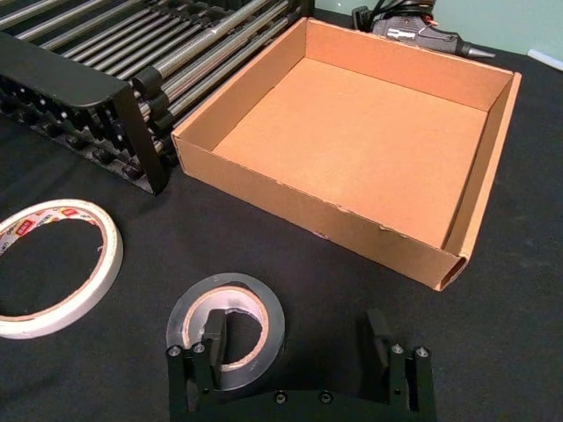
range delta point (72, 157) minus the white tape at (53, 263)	5.9 centimeters.
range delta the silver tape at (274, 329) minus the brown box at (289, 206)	-4.2 centimeters.
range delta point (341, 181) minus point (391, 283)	4.9 centimeters.
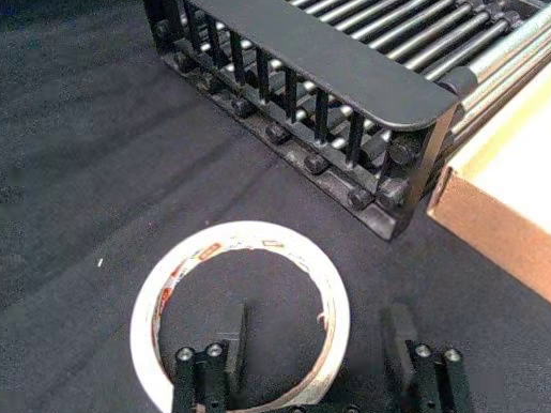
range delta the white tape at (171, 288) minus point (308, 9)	-12.0 centimeters.
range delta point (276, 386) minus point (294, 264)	-3.2 centimeters.
